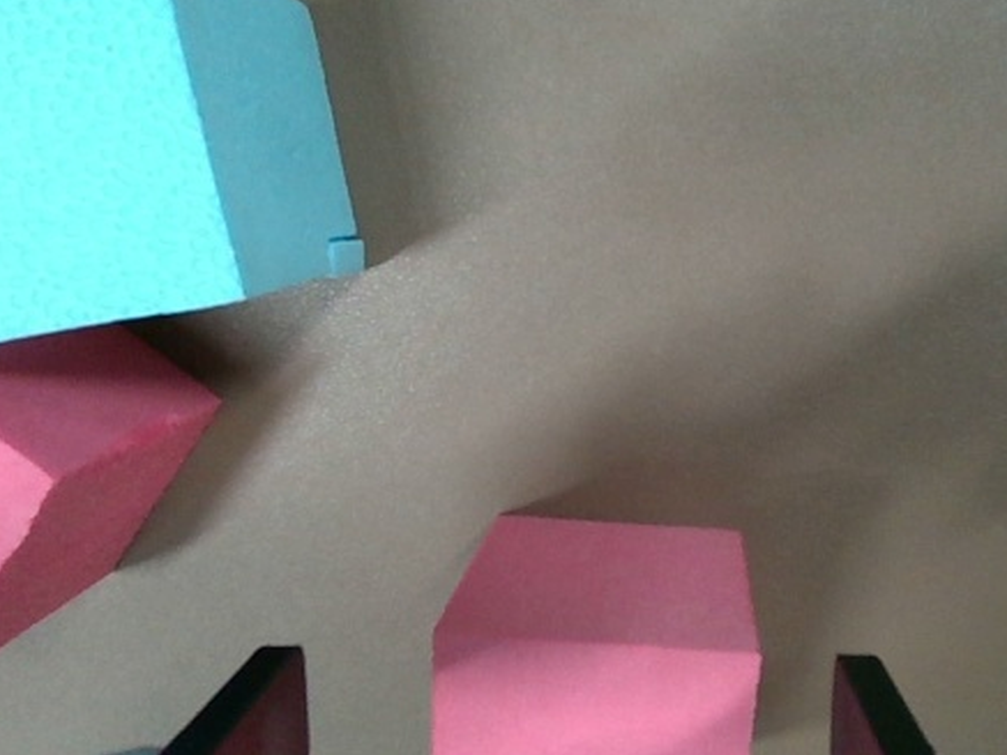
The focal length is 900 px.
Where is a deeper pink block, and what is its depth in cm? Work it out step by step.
Pixel: (597, 645)
Edges: (433, 710), (751, 714)
Span in pixels = √((751 - 433)² + (714 - 710)²) = 318 px
True span ≈ 5.8 cm
Distance from the camera = focal length × true span / span in pixels = 900 × 5.8 / 318 = 16.4 cm
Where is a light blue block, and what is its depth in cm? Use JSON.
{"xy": [109, 146], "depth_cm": 14.5}
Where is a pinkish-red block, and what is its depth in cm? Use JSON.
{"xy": [33, 454], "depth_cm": 16.2}
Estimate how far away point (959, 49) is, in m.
0.192
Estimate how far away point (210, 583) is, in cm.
22.8
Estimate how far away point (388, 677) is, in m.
0.230
